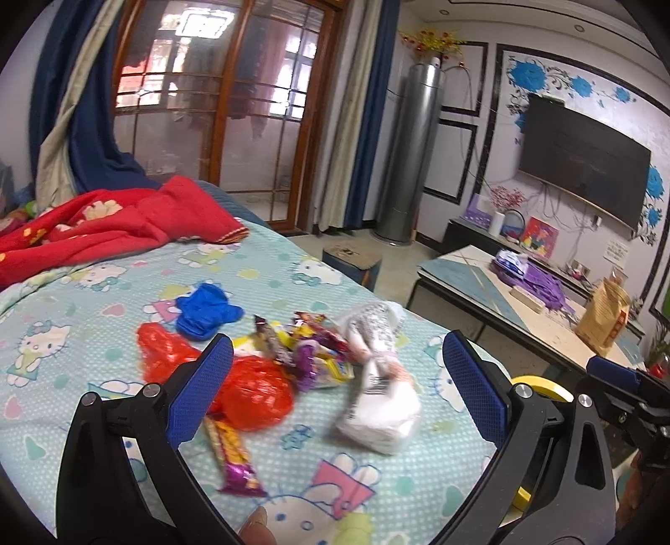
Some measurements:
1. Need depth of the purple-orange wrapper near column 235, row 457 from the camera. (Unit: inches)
5.0
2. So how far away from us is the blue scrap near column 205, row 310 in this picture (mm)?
255
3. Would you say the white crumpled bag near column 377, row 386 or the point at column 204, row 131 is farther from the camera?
point at column 204, row 131
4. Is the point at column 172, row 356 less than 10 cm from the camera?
No
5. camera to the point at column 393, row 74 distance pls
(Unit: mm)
1920
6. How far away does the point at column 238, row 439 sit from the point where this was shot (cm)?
14.3
